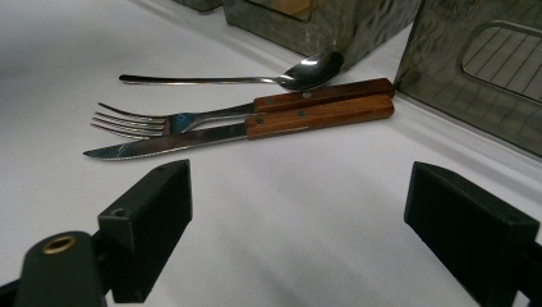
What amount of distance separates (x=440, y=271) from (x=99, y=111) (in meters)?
0.24

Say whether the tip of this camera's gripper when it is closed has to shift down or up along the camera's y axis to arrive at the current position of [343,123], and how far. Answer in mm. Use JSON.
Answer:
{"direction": "up", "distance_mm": 29}

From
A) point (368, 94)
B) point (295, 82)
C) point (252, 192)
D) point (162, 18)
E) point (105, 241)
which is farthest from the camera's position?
point (162, 18)

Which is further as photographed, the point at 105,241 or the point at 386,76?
the point at 386,76

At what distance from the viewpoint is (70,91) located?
0.23 meters

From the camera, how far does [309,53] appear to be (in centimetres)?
22.7

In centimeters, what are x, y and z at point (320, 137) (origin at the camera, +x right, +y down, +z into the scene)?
(3.2, -1.1, 17.7)

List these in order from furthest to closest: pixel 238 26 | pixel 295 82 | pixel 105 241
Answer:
pixel 238 26, pixel 295 82, pixel 105 241

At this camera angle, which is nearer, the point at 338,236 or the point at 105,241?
the point at 105,241

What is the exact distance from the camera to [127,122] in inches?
7.82

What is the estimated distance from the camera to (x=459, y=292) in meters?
0.12

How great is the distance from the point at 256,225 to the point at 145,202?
80 mm

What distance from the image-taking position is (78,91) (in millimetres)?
229

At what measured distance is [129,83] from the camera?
0.23 meters

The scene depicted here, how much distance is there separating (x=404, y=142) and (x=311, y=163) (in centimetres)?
6.0

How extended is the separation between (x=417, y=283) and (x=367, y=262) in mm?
22

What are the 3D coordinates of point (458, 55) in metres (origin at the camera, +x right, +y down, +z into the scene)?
(0.106, -0.056, 0.155)

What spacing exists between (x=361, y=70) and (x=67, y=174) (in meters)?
0.22

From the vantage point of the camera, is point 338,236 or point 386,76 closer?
point 338,236

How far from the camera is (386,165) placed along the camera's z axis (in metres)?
0.16

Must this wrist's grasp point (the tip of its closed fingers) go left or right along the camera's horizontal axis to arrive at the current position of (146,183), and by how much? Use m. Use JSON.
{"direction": "left", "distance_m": 0.045}

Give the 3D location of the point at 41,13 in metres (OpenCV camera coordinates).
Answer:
(-0.280, -0.173, 0.338)

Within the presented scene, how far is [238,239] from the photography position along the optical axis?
138 mm

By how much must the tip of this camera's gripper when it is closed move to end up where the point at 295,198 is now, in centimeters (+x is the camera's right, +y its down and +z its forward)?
(0.5, 1.6, 3.8)

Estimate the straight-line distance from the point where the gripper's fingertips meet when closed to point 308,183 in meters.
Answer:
0.05

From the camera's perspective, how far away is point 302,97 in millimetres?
187

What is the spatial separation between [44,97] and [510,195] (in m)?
0.33
